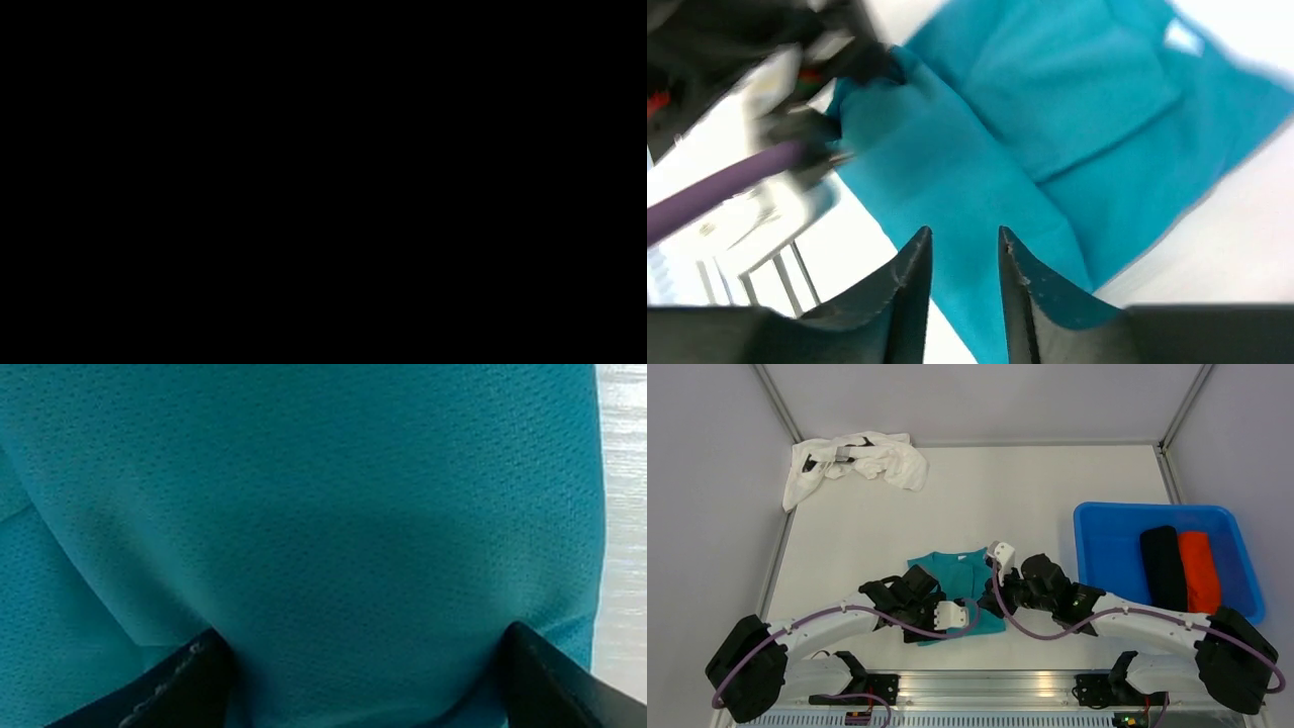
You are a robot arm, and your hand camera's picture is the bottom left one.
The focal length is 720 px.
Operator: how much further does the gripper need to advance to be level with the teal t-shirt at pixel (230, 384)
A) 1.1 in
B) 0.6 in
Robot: B
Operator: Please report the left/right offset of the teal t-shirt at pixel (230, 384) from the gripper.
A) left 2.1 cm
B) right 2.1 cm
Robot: A
